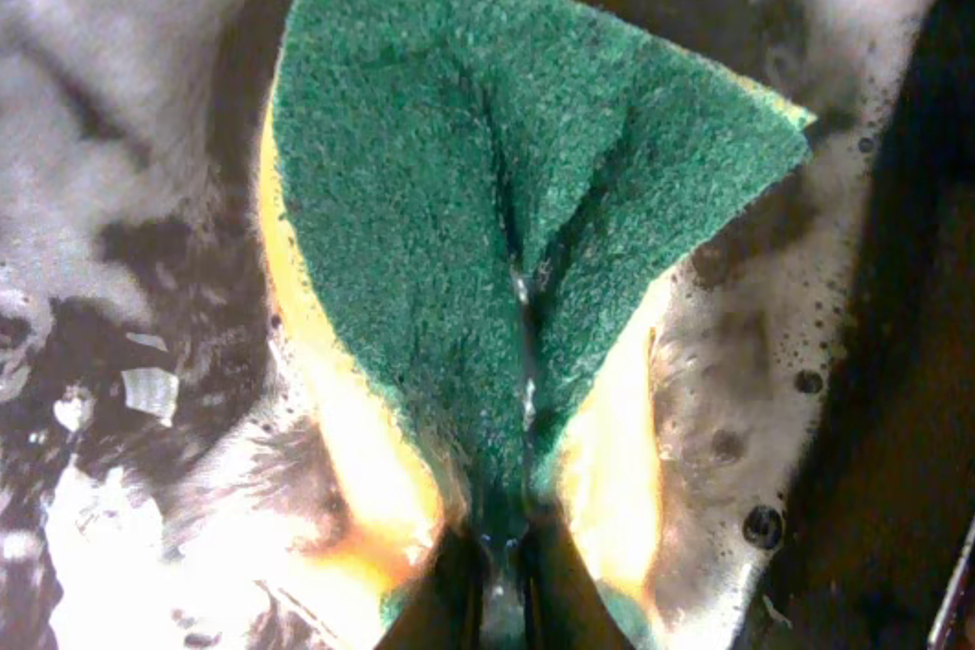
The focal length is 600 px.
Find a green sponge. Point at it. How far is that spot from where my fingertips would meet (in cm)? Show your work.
Where the fingertips would meet: pixel (504, 532), depth ≈ 9.5 cm
Green sponge: pixel (511, 138), depth ≈ 8.9 cm
Forward = object depth - fingertip depth = 8.9 - 9.5 = -0.6 cm
Right of the fingertips ≈ 0.1 cm
Down from the fingertips ≈ -6.1 cm
Straight-line distance = √(forward² + right² + down²) = √((-0.6)² + 0.1² + (-6.1)²) = 6.1 cm
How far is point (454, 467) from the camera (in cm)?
9.4
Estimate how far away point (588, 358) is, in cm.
9.5
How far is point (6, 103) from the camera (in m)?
0.087
